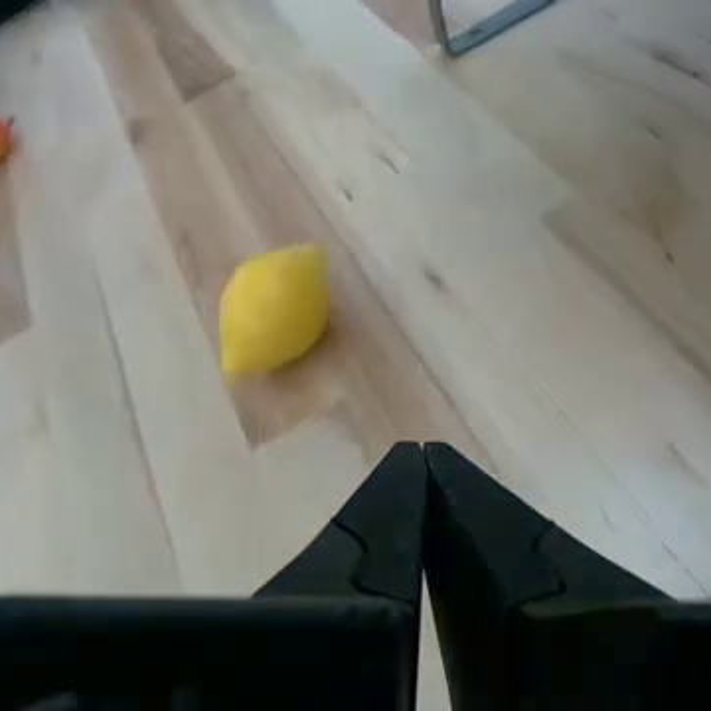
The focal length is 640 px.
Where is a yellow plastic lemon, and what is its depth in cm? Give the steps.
Pixel: (275, 297)
Opposite edges: (270, 254), (278, 366)
Size in pixels = sqrt((278 - 270)^2 + (366 - 254)^2) = 112 px
Real size ≈ 4.6 cm
Depth = focal length * real size / size in pixels = 640 * 4.6 / 112 = 26.3 cm
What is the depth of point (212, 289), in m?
0.319
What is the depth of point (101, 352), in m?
0.319
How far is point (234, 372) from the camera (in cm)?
28.6
